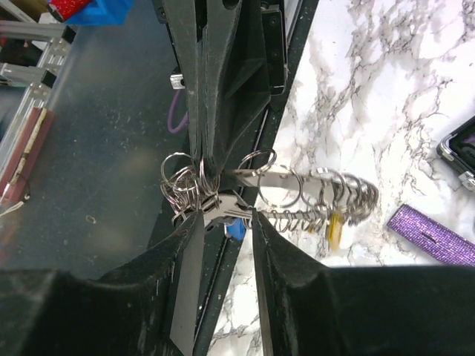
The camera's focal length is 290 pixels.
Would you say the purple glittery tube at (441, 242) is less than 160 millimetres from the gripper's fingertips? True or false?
false

